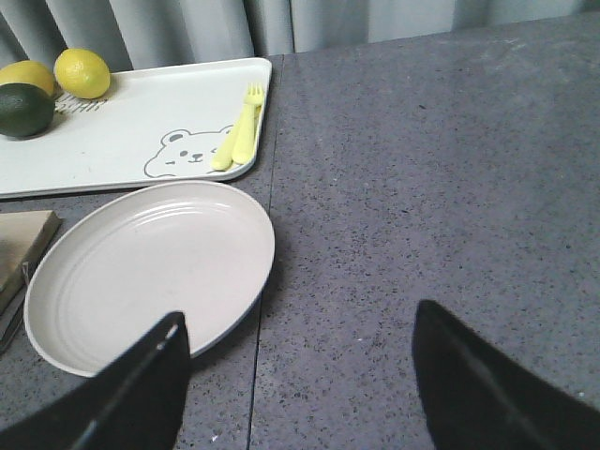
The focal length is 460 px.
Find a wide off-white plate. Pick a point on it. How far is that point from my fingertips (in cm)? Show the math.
Where the fingertips would meet: at (308, 340), depth ~ 11.7 cm
Wide off-white plate: at (178, 246), depth ~ 41.3 cm
Ahead = object depth - fingertip depth = 41.3 - 11.7 = 29.6 cm
Right of the fingertips ~ -10.9 cm
Down from the fingertips ~ -0.3 cm
Straight-line distance = sqrt(ahead**2 + right**2 + down**2) = sqrt(29.6**2 + (-10.9)**2 + (-0.3)**2) = 31.5 cm
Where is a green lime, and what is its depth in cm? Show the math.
Position in the image: (25, 107)
Opposite edges: (27, 83), (27, 136)
Apparent size = 136 - 83 = 53 px
True size ~ 6.4 cm
Depth = focal length * true size / apparent size = 460 * 6.4 / 53 = 55.5 cm
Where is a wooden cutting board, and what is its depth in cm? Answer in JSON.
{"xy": [28, 232], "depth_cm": 43.9}
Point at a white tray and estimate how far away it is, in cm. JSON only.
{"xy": [161, 119], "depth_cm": 58.7}
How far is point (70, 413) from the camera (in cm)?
7.1
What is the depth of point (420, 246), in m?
0.376
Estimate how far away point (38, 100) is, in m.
0.575
